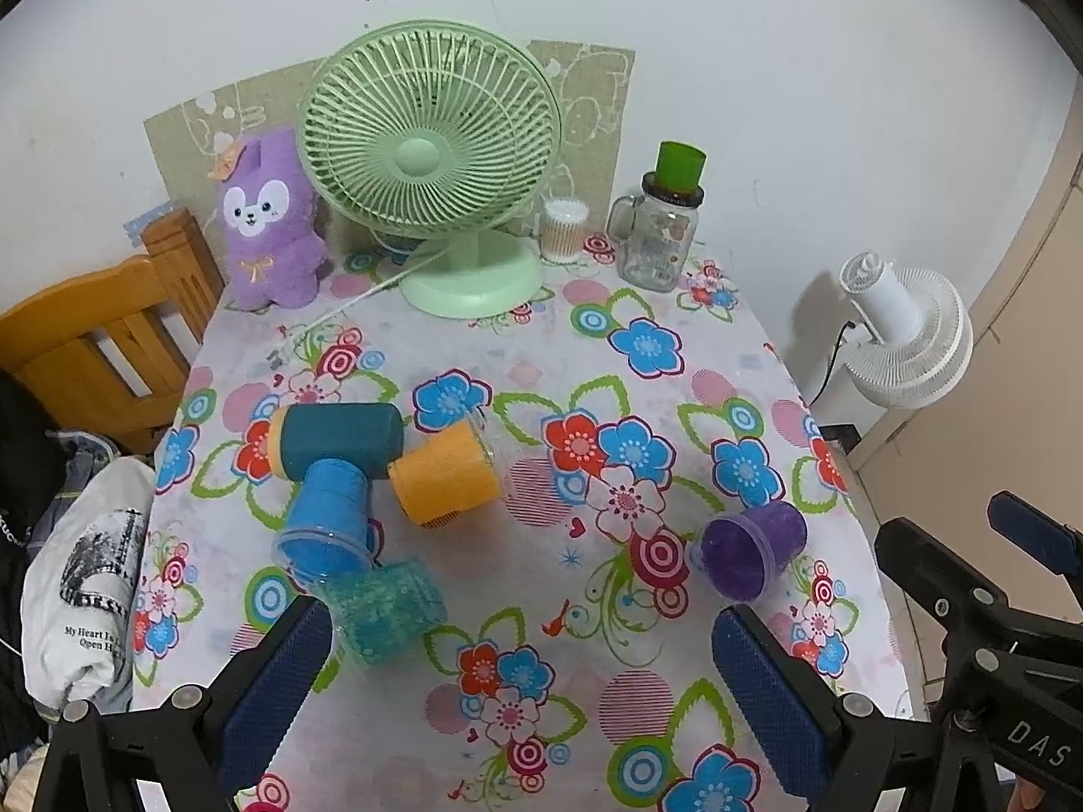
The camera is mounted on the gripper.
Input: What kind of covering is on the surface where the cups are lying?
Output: A floral-patterned tablecloth
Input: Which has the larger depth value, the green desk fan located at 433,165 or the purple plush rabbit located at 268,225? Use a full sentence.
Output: Of the green desk fan located at 433,165 and the purple plush rabbit located at 268,225, the camera is farther from the purple plush rabbit.
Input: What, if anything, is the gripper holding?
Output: The gripper isn't holding anything.
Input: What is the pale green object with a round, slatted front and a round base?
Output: An electric fan
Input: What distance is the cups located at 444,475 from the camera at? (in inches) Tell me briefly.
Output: The depth of the cups located at 444,475 is 12.7in.
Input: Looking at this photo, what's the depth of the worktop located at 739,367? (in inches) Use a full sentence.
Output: Looking through the camera, the worktop located at 739,367 is about 18.6in away.
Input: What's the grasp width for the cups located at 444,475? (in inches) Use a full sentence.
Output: The physical width of the cups located at 444,475 comes out to 2.9in.
